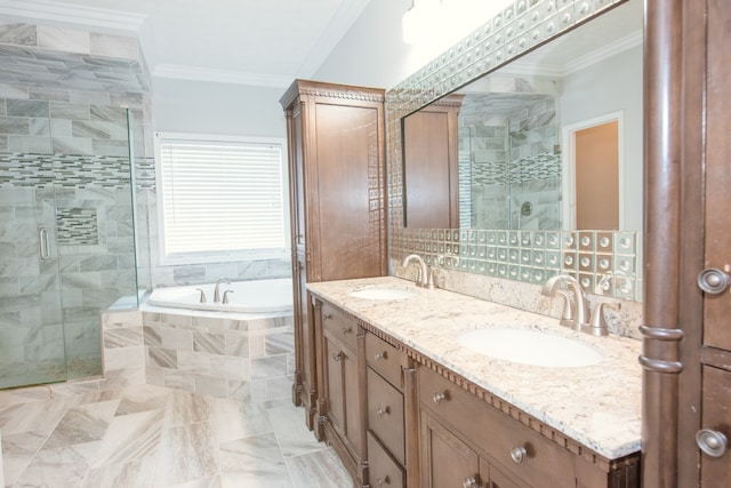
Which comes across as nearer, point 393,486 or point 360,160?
point 393,486

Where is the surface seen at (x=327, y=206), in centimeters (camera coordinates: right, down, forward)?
(-22, -22, 238)

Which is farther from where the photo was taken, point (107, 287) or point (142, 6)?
point (107, 287)

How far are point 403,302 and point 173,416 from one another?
186cm

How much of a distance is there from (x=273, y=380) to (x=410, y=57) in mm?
2229

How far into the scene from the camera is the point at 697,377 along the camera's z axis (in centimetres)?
55

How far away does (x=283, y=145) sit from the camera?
4254 millimetres

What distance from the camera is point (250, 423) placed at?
2.55 metres

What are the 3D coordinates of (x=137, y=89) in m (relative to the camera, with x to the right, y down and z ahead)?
(-2.00, -1.35, 3.65)

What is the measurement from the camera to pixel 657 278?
0.57m

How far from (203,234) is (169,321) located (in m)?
1.20

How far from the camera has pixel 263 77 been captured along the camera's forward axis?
161 inches

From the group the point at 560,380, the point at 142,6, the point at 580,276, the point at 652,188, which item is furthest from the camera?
the point at 142,6

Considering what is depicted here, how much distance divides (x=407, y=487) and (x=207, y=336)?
2.01m

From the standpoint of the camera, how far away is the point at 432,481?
3.87 ft

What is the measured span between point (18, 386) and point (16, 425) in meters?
0.56

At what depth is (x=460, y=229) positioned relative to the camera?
192 cm

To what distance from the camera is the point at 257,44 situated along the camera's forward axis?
3408 mm

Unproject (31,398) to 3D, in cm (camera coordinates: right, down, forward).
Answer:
(-234, 108, 291)

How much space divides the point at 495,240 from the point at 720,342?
1.17 metres

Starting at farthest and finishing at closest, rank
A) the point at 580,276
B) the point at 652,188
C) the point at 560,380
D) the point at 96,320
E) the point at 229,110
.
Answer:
the point at 229,110, the point at 96,320, the point at 580,276, the point at 560,380, the point at 652,188

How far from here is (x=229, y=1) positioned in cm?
276
